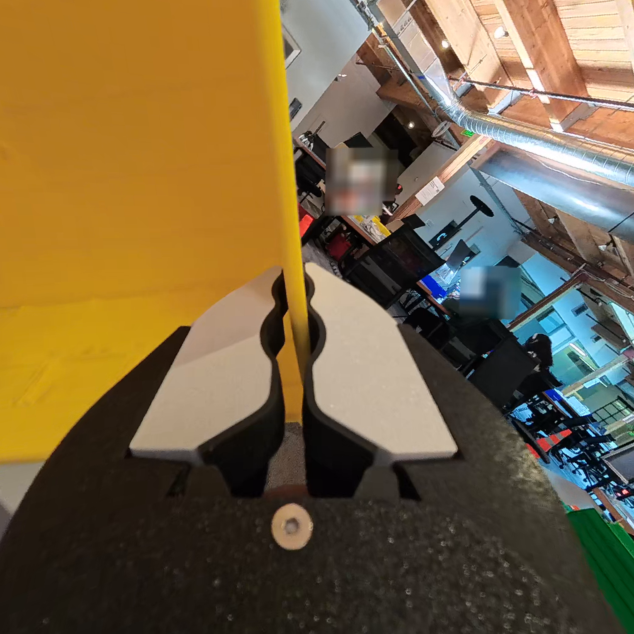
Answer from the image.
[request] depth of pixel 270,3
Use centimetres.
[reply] Depth: 6.3 centimetres.
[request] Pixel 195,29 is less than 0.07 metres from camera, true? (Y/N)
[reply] N
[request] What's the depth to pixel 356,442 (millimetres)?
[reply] Roughly 68 millimetres from the viewpoint.
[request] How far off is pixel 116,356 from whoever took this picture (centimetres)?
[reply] Looks like 17.2 centimetres.
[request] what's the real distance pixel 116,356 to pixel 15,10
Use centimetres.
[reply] About 15.2 centimetres, straight-line.
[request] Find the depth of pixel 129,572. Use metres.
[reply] Somewhere near 0.045 metres.
